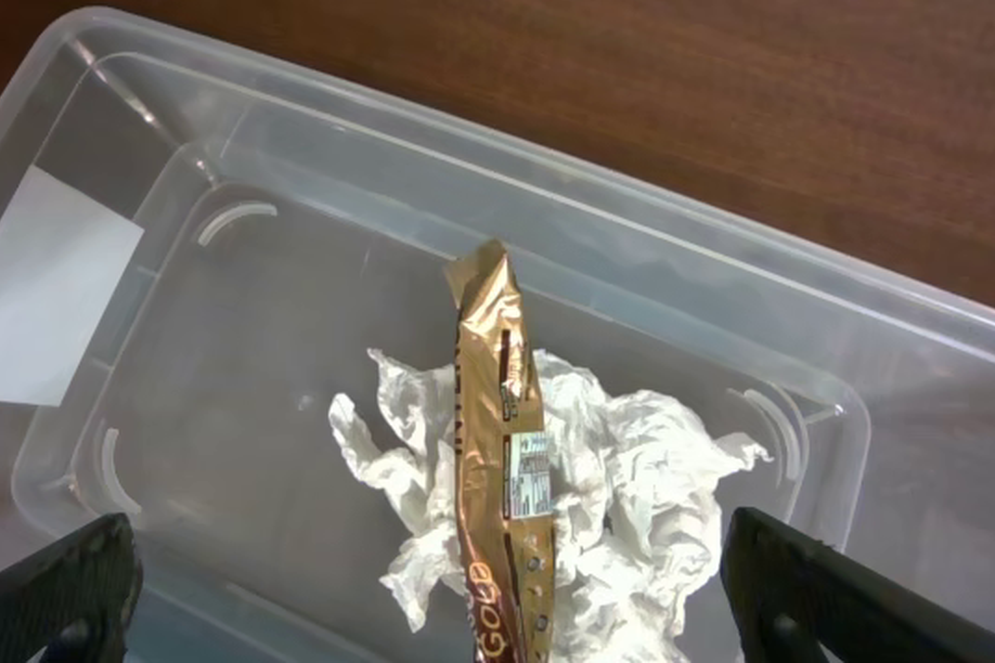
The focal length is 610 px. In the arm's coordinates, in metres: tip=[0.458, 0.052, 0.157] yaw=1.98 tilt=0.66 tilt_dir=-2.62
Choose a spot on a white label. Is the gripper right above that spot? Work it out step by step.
White label: at (531, 502)
Going straight down, the gripper lands at: (461, 495)
Gap right in the picture ~ 0.025 m
Gap up in the picture ~ -0.003 m
Picture right, in the arm's axes = (cos(yaw), sin(yaw)) = (cos(1.98), sin(1.98)) = (-0.398, 0.917)
Picture up, in the arm's axes = (-sin(yaw), cos(yaw)) = (-0.917, -0.398)
Move = gap right * picture right + gap up * picture up = 0.025 * (-0.398, 0.917) + (-0.003) * (-0.917, -0.398) = (-0.007, 0.024) m
Goal = tip + move = (0.458, 0.052) + (-0.007, 0.024) = (0.451, 0.076) m
Length of the move = sqrt((-0.007)**2 + 0.024**2) = 0.025 m
Lined up (within 0.02 m)? 0.025 >= 0.02, so no
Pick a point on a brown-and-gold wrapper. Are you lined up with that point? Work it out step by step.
Brown-and-gold wrapper: at (502, 461)
Going straight down, the gripper lands at: (461, 495)
Gap right in the picture ~ 0.014 m
Gap up in the picture ~ 0.011 m
Picture right, in the arm's axes = (cos(yaw), sin(yaw)) = (cos(1.98), sin(1.98)) = (-0.398, 0.917)
Picture up, in the arm's axes = (-sin(yaw), cos(yaw)) = (-0.917, -0.398)
Move = gap right * picture right + gap up * picture up = 0.014 * (-0.398, 0.917) + 0.011 * (-0.917, -0.398) = (-0.016, 0.008) m
Goal = tip + move = (0.458, 0.052) + (-0.016, 0.008) = (0.442, 0.060) m
Length of the move = sqrt((-0.016)**2 + 0.008**2) = 0.018 m
Lined up (within 0.02 m)? 0.018 < 0.02, so yes
